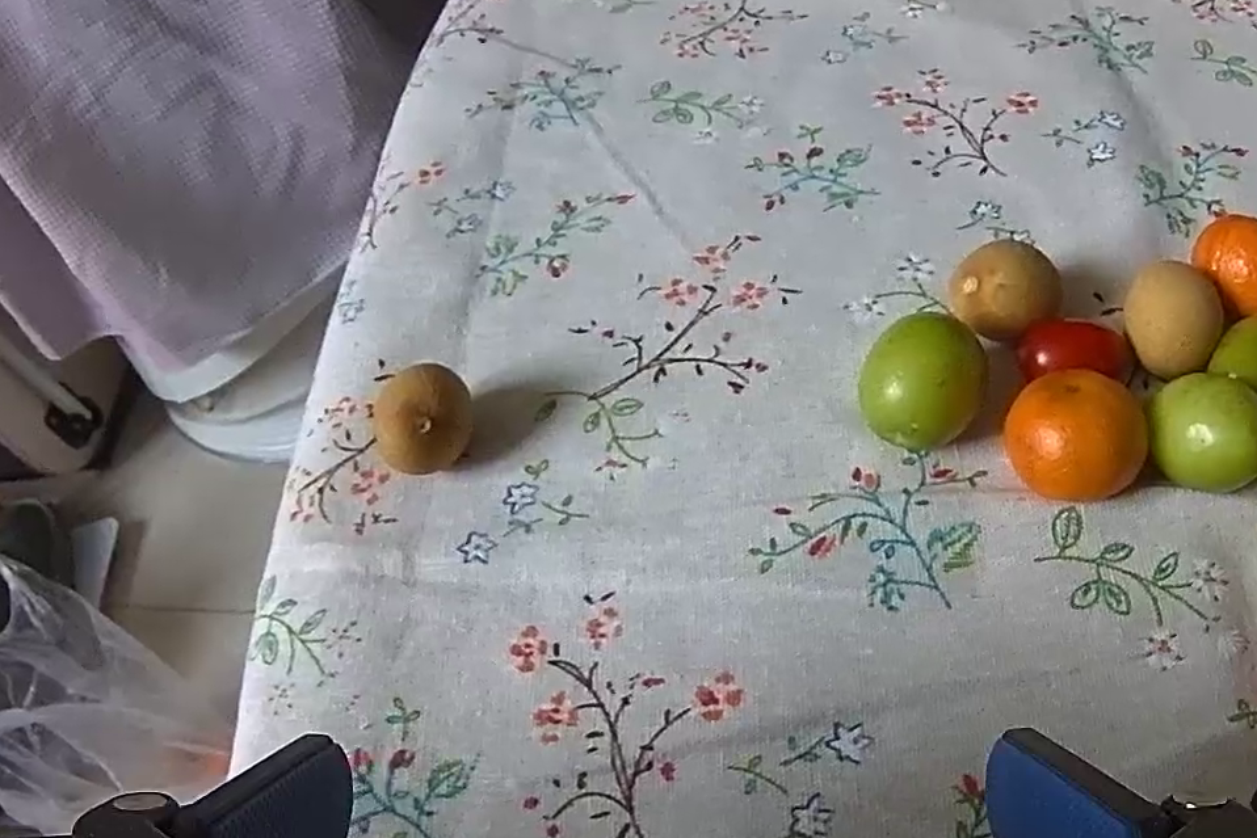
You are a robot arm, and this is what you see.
How far back from the lens is the plastic bag near (53, 710)? Round it. -> Approximately 42 cm.
For the small tan fruit near (424, 408) and the orange near (1073, 425), which is farther from the camera? -> I think the small tan fruit.
Would the small tan fruit near (424, 408) make it through a 1 cm-wide passage? Write 1 for yes and 0 for no. -> 0
